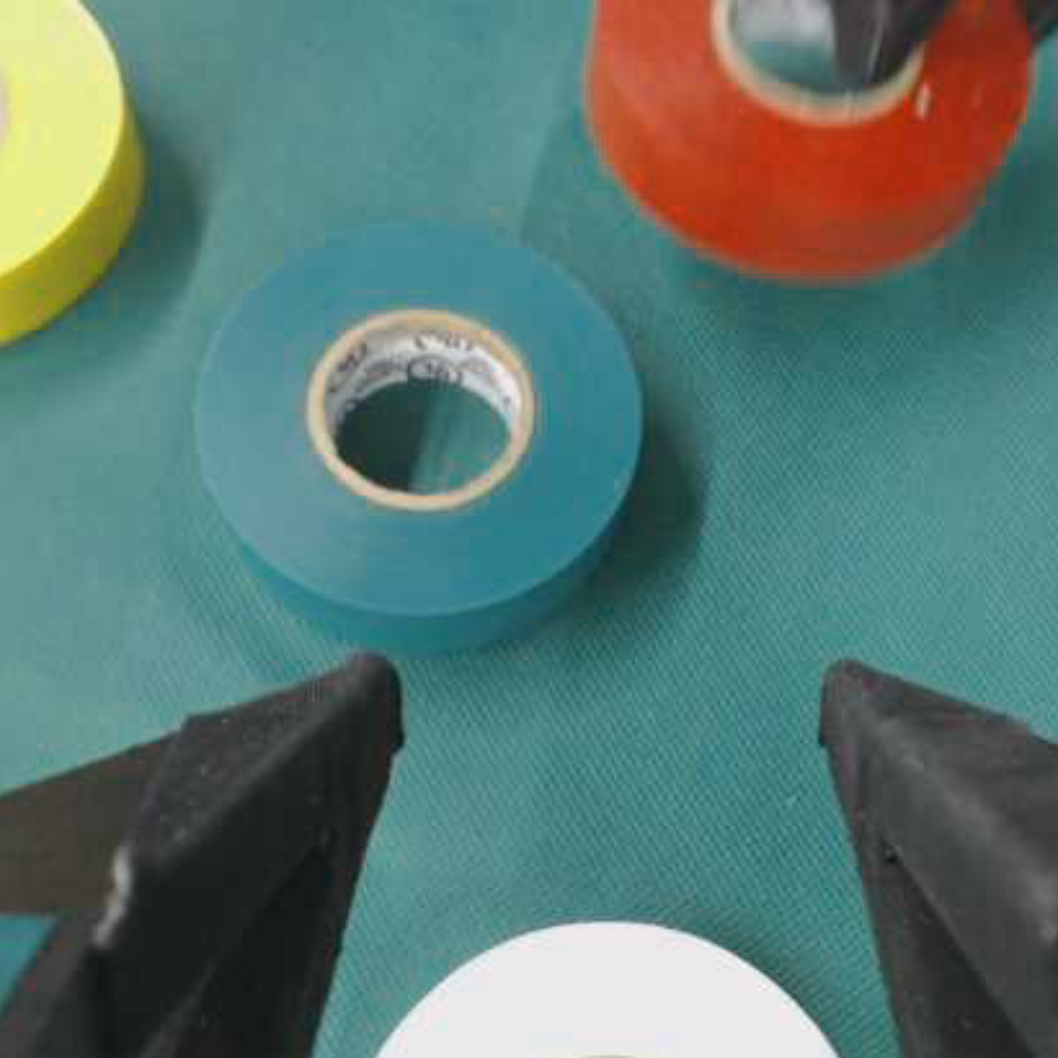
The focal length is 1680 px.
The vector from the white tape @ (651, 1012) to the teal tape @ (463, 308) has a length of 11.9cm.
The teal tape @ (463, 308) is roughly 7.0cm across.
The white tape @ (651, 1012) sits 24.0cm from the camera.
